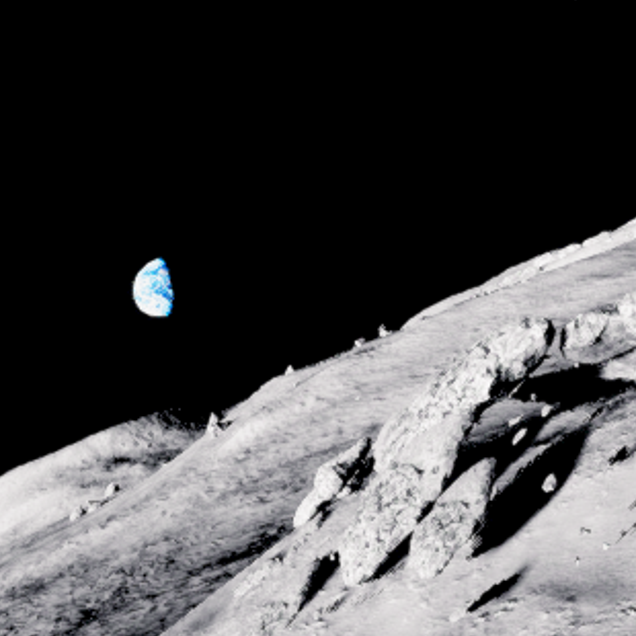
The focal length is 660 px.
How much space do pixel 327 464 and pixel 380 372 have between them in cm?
6528

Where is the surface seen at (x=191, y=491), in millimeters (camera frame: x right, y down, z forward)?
(-11759, 17221, 68730)

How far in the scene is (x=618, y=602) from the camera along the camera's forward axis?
3.24m

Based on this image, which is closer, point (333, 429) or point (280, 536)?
point (280, 536)

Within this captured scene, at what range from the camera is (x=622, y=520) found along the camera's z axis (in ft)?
13.0

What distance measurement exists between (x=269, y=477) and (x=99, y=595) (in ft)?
62.4

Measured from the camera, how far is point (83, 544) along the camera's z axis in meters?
71.3

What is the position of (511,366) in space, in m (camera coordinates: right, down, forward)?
(1.88, 0.48, 6.07)

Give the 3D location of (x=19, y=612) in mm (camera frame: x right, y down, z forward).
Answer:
(-18475, 18861, 46622)

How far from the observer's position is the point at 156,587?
1224 inches

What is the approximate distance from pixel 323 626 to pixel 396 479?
4.40ft

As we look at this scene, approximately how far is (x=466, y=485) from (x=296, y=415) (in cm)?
7108

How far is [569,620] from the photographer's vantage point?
3.37 meters

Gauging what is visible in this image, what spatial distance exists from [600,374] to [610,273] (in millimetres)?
68669

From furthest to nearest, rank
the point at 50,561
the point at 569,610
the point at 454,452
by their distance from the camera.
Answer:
the point at 50,561 → the point at 454,452 → the point at 569,610

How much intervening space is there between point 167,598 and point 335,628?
20.3 meters

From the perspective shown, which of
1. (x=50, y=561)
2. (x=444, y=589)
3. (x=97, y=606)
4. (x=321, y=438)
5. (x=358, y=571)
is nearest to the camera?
(x=444, y=589)

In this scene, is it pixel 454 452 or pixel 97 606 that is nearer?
pixel 454 452

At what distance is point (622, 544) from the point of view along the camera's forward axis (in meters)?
3.71

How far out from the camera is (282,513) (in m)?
36.7

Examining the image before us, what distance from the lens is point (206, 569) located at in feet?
95.0

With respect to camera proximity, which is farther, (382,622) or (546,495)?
(546,495)

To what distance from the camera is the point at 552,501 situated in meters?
4.87
